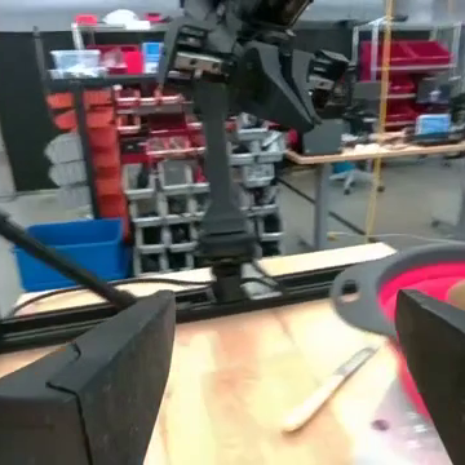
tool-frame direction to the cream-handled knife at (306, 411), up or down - down
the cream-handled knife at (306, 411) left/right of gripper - right
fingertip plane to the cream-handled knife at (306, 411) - 268 mm
